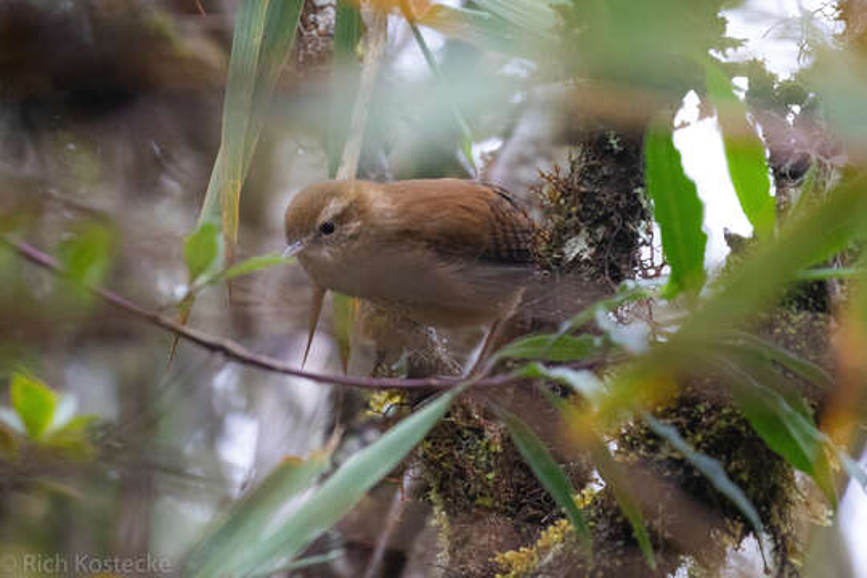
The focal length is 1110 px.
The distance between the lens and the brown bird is 40.4 cm.
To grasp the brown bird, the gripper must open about 5.0 cm.
